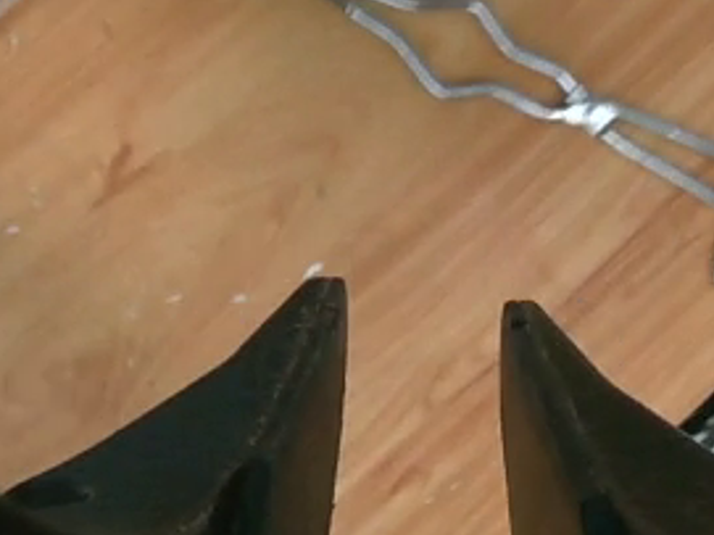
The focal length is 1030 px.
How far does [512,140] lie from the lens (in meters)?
0.359

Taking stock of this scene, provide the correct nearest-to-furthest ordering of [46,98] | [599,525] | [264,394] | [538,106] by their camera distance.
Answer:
[599,525] → [264,394] → [46,98] → [538,106]

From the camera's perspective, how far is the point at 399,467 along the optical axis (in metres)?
0.368

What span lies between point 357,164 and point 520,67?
6.7 cm

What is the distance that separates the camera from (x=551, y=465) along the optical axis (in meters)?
0.090

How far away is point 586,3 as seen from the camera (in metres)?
0.356

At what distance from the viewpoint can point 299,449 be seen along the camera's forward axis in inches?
3.94

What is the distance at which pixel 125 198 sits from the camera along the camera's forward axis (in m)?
0.336

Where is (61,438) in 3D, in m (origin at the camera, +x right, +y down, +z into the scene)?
(-0.095, 0.055, 0.344)

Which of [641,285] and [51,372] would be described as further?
[641,285]

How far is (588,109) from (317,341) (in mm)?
263

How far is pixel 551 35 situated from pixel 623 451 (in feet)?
0.945

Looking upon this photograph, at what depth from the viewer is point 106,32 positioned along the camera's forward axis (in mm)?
327

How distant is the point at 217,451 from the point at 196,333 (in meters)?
0.263

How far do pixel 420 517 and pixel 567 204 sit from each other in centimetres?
12.3

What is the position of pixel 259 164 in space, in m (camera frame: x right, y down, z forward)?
(-0.032, -0.034, 0.343)

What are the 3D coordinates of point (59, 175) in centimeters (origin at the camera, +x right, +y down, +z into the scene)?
(-9.4, -3.0, 33.1)

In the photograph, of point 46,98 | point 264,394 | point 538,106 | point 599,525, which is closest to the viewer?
point 599,525

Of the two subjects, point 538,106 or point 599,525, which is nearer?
point 599,525

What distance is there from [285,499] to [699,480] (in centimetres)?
3.5

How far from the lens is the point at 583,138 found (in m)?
0.364

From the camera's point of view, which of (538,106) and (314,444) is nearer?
(314,444)

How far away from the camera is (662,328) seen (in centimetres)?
38.1
